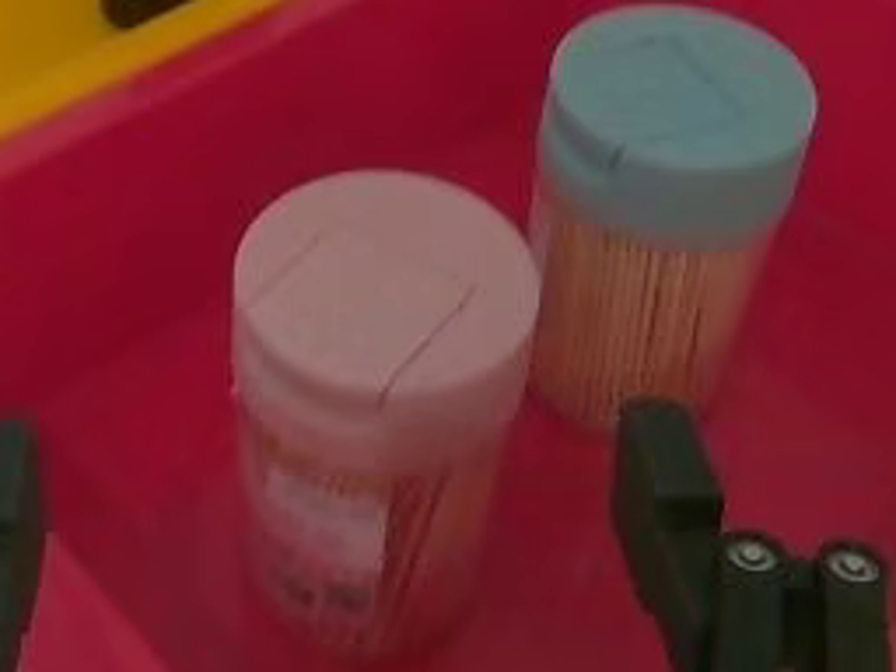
What gripper opening do I need for the pink-lidded jar at 330,495? Reply in plain English.
45 mm

Check the length of the pink-lidded jar at 330,495. Reply in plain English.
I'd guess 91 mm.

How far is the pink-lidded jar at 330,495 from me, looking through this camera? Reply in plain English.
That's 227 mm.

